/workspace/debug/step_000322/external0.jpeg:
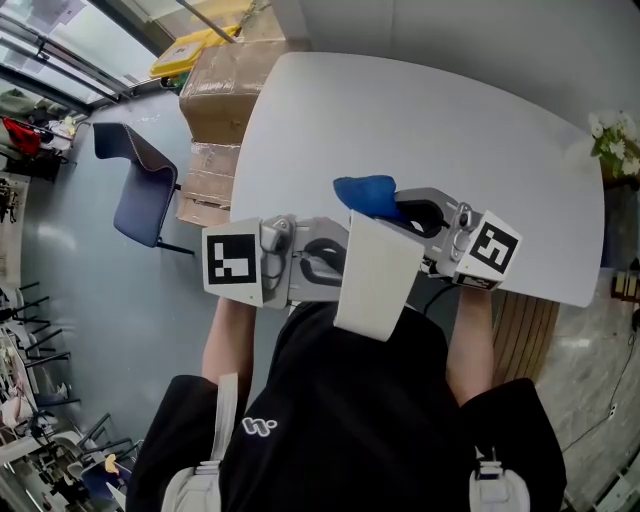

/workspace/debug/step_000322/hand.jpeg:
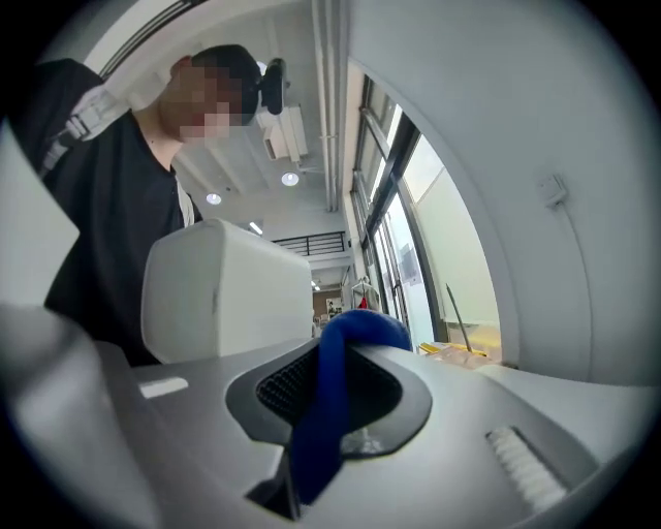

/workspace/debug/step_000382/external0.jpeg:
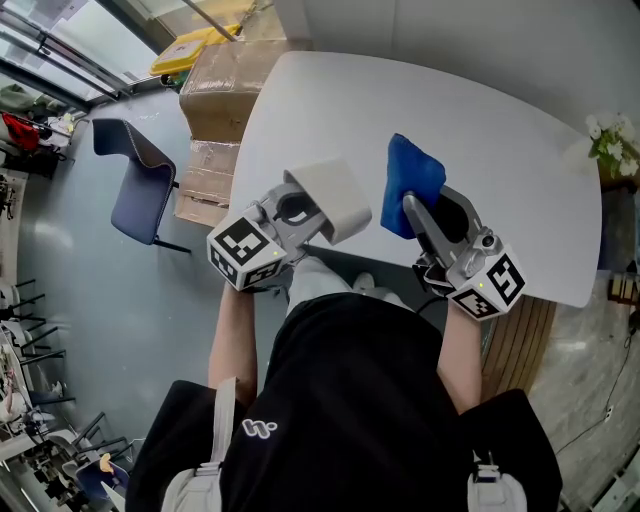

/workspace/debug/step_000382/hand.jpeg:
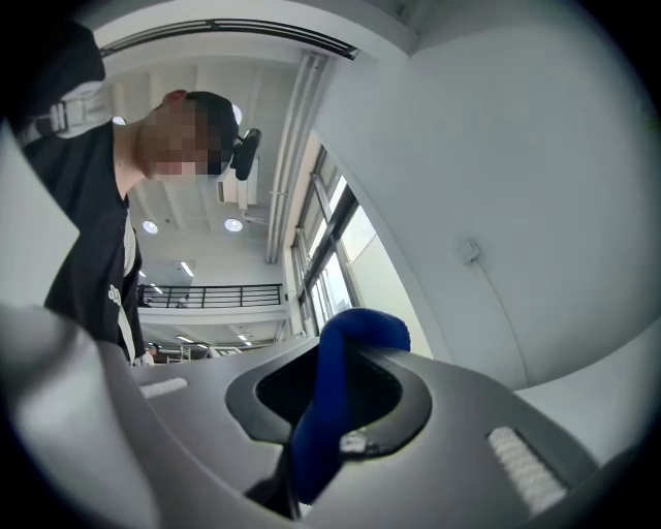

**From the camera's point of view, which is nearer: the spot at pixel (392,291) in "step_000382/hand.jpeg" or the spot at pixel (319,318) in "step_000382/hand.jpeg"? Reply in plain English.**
The spot at pixel (392,291) in "step_000382/hand.jpeg" is closer.

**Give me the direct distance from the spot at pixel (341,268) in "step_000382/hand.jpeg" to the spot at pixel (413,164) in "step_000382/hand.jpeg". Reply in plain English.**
That's roughly 4.5 feet.

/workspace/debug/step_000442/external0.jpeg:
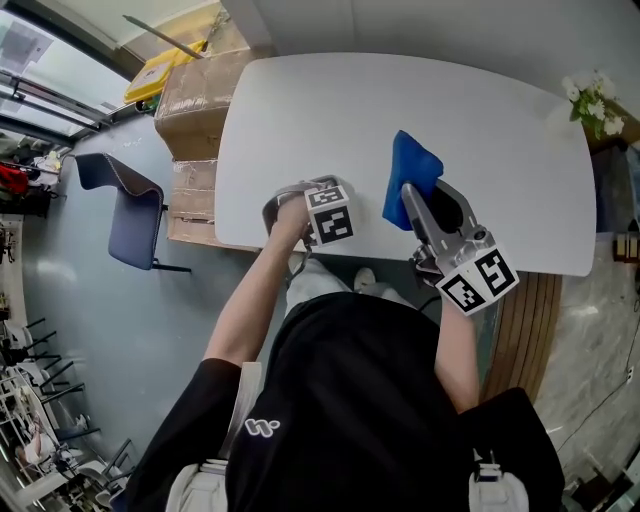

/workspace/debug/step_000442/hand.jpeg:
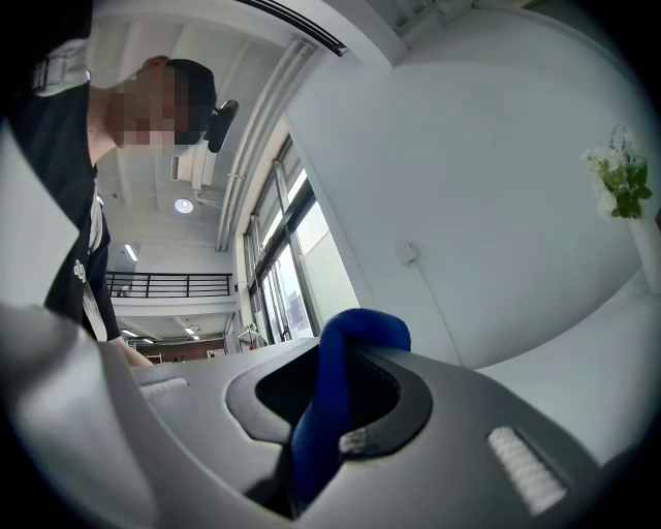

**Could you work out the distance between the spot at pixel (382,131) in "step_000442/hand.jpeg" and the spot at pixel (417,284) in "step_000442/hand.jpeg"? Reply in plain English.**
Roughly 2.8 feet in a straight line.

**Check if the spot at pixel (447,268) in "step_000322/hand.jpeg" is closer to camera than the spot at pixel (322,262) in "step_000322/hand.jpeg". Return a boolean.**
true

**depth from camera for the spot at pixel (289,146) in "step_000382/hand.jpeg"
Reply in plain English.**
Depth: 8.5 feet.

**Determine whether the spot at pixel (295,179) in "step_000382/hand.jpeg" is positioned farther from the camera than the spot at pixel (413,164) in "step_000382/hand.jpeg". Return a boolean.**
true

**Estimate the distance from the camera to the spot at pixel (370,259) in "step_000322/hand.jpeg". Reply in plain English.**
About 12.1 feet.

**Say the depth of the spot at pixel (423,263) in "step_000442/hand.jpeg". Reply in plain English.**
I'd estimate 2.0 feet.

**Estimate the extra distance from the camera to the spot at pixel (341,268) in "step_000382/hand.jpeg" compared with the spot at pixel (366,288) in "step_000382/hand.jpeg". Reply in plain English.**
By about 1.0 feet.

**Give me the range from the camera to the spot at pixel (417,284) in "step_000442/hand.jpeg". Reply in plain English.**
Estimated at 2.0 feet.

